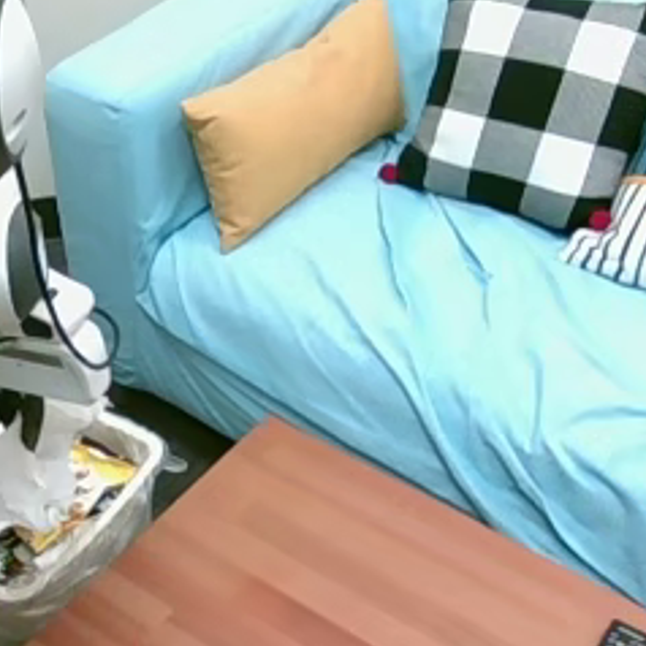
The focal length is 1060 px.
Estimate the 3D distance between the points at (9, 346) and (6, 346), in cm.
0.3
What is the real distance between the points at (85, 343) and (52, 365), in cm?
4.3
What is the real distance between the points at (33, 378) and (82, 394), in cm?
5.3
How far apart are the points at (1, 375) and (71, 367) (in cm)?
8.9
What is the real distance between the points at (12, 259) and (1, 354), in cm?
20.0
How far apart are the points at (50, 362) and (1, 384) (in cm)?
8.2
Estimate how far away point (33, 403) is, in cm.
106.7
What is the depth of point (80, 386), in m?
1.005
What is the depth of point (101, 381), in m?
1.013
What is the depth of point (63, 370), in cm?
100.0
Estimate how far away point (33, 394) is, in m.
1.056
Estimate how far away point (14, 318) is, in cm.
87.0
